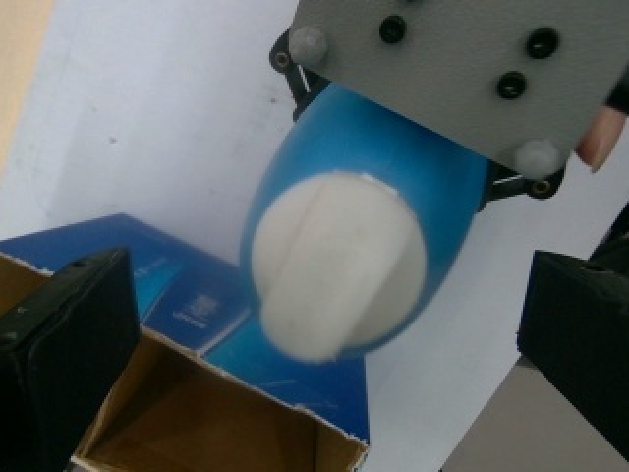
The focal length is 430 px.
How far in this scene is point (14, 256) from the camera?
23.1 centimetres

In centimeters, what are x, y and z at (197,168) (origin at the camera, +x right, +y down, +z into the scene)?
(-10.4, -6.0, 37.4)

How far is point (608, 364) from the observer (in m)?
0.08

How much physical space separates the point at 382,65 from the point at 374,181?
2.3 cm

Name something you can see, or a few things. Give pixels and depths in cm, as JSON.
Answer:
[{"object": "grey plate", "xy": [466, 67], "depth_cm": 8.0}, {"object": "white cap", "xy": [339, 260], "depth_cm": 8.2}]

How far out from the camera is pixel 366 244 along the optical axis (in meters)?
0.08

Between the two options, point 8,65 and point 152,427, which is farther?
point 8,65

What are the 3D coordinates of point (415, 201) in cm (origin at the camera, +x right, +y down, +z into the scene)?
(2.1, -0.7, 9.2)

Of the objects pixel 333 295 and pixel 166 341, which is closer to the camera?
pixel 333 295

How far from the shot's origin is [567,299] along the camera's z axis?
85 millimetres

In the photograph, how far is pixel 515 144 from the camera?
0.278 ft

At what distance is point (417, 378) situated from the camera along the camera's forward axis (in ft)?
1.31

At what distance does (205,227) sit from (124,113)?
12.4 centimetres

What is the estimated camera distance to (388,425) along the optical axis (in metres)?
0.41

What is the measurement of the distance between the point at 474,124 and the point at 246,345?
8.48 inches

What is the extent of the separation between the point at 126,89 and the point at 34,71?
0.09 m

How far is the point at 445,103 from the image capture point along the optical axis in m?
0.09
